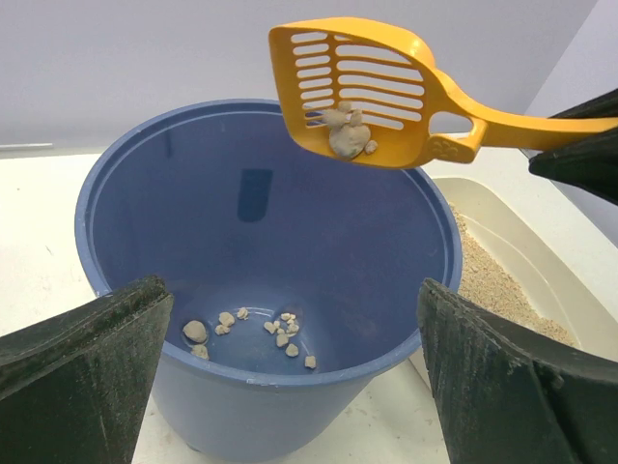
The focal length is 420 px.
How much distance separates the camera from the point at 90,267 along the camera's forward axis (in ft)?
0.717

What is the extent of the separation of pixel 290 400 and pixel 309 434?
0.123 meters

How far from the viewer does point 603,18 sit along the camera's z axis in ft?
2.610

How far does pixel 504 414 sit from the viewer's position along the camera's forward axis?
3.23 inches

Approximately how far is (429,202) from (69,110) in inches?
23.20

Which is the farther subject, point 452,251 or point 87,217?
point 452,251

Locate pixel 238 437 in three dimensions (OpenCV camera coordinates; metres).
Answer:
(-0.049, 0.144, 0.290)

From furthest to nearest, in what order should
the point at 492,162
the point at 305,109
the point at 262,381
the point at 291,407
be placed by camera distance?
the point at 492,162 > the point at 305,109 > the point at 291,407 > the point at 262,381

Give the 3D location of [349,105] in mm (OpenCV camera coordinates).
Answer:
(27, -86, 287)

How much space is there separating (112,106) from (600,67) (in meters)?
0.896

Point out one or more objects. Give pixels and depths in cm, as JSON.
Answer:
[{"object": "bucket", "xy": [119, 194], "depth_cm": 29.0}, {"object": "scoop", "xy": [360, 88], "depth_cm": 27.4}]

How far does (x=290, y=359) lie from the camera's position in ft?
1.580

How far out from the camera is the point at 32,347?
82mm

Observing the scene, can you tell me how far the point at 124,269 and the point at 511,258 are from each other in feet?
1.859

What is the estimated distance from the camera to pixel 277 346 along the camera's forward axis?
19.23 inches

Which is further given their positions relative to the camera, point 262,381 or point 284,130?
point 284,130

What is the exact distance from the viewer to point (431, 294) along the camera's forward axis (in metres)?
0.132

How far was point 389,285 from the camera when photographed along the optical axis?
0.356m
